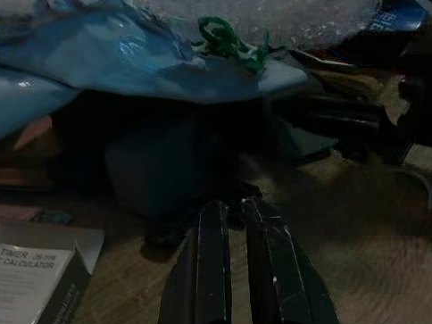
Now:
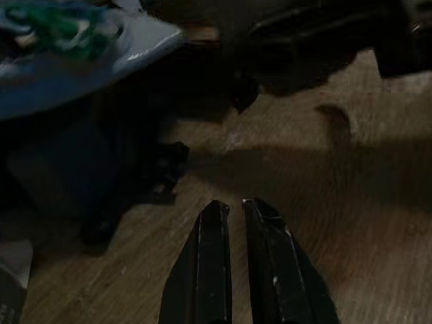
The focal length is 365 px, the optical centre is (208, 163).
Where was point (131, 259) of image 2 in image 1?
hidden
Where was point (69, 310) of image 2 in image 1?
[127, 305]
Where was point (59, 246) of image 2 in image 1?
[126, 244]
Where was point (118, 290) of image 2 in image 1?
hidden
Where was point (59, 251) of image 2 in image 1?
[126, 248]
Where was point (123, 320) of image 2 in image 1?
out of view
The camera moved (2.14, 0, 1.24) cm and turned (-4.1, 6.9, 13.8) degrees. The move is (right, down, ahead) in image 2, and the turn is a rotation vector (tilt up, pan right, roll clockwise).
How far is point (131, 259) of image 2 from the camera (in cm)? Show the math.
In image 1: hidden, so can't triangulate
Depth ≈ 20.0 cm
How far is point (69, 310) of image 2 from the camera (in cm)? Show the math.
In image 1: (127, 305)
Lens distortion: small
Without the rotation = (127, 305) rotated by (4.1, -6.9, -13.8) degrees = (116, 300)
Disparity in x = 116 - 69 = 47 px
Pixels from centre = 116 - 208 = -92 px
Depth = (focal length · move right - pixels from centre · move ahead) / disparity = (365 · 2.14 - (-92) · 1.24) / 47 = (781.1 - (-114.08)) / 47 = 895.18 / 47 = 19.0 cm
